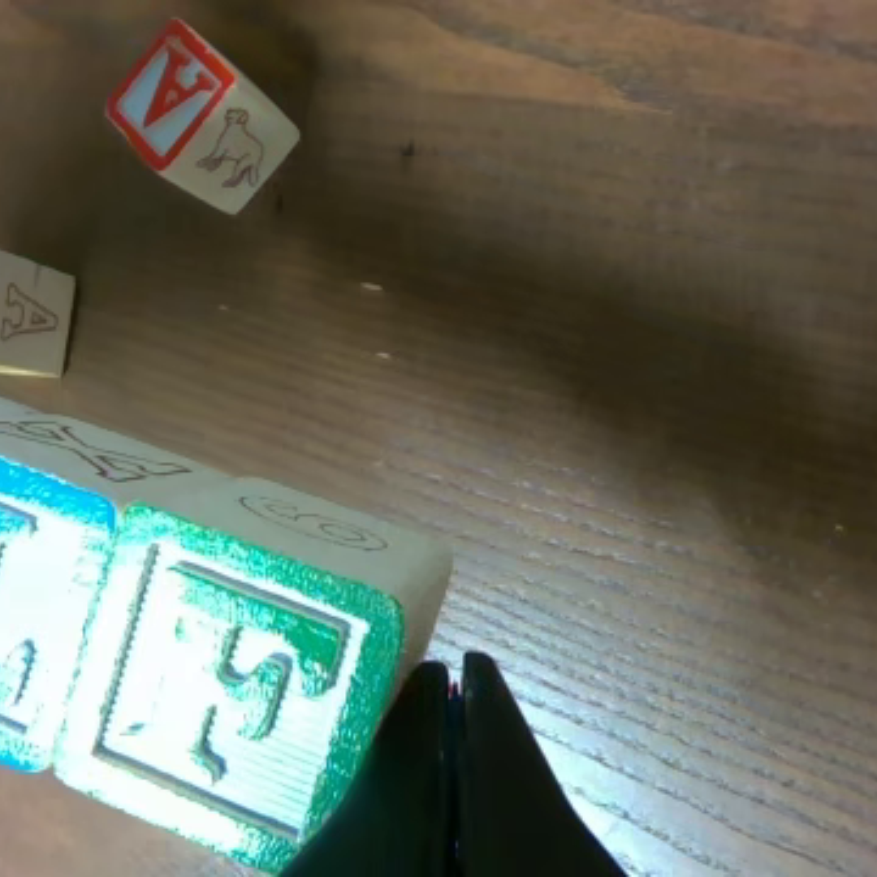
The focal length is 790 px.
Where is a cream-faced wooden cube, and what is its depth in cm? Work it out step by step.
Pixel: (208, 132)
Edges: (157, 170), (243, 73)
Size in the image = sqrt((243 - 157)^2 + (170 - 73)^2) = 130 px
True size: about 3.0 cm
Distance = focal length * true size / size in the image = 790 * 3.0 / 130 = 18.2 cm
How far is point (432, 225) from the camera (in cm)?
19.2
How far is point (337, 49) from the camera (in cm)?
20.7
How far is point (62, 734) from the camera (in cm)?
7.8
